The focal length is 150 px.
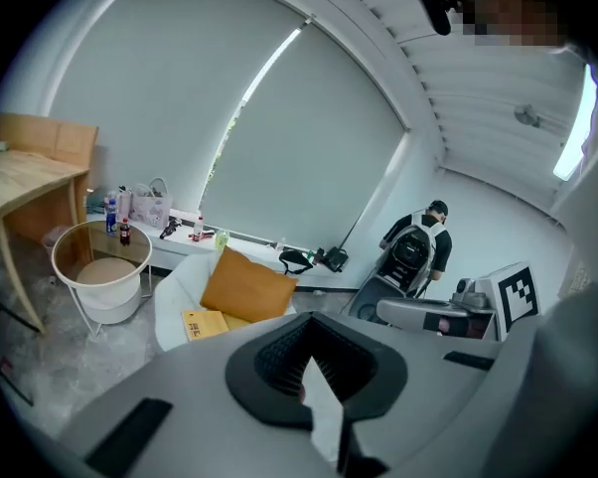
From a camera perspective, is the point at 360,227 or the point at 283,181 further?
the point at 360,227

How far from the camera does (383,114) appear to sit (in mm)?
1300

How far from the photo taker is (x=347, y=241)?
202.4cm

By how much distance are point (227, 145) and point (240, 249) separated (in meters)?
0.863

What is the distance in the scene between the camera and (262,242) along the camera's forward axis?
1568 mm

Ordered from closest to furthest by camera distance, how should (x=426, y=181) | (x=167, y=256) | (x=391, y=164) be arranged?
(x=167, y=256) < (x=391, y=164) < (x=426, y=181)

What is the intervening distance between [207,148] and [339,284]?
2.194 m

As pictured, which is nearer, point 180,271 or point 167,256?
point 180,271

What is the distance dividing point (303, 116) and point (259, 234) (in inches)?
44.41

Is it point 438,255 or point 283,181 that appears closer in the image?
point 438,255

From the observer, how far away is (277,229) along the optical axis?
150.1cm

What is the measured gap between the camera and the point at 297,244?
171.3cm

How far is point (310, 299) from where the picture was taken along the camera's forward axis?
5.758ft

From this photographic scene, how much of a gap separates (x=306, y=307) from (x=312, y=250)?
2.254 feet

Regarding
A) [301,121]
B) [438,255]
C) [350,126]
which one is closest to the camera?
[438,255]

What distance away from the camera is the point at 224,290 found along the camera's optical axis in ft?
2.675

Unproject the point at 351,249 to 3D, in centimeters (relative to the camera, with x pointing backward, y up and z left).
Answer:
(-194.7, -14.6, -70.3)

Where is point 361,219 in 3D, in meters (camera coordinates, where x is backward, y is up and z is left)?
(-1.929, 0.274, -0.839)

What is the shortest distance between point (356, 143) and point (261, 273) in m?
1.551

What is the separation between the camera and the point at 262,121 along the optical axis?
0.980 meters

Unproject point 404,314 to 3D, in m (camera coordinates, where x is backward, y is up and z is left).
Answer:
(-0.117, -0.074, -0.103)

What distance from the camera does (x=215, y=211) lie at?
1162 mm

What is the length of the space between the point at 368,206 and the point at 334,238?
63.8 cm
